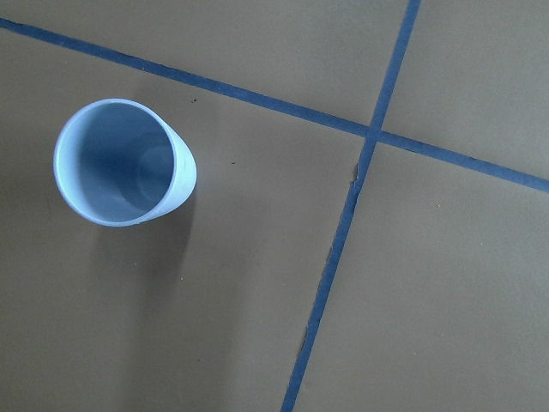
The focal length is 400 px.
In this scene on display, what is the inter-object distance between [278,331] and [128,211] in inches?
6.43

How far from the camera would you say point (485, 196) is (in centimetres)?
34.3

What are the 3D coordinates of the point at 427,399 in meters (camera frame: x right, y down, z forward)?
(0.132, 0.170, 0.345)

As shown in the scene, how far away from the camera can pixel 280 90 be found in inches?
13.66

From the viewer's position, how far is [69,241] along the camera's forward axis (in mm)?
352

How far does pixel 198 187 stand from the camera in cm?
35.0

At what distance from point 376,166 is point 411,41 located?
11.2 cm

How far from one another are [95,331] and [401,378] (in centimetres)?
27.2

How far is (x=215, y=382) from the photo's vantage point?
34.9 cm

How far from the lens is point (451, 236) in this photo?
0.344 meters

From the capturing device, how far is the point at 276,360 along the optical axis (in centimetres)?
34.8

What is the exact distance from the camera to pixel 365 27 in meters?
0.345

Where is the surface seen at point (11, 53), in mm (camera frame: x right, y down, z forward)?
(-236, -135, 352)

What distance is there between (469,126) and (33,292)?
16.14 inches

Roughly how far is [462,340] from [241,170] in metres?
0.243

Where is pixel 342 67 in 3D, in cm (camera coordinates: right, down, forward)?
(5.8, -12.0, 34.6)

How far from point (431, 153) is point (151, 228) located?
0.830 ft

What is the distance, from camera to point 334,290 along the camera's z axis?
1.137ft
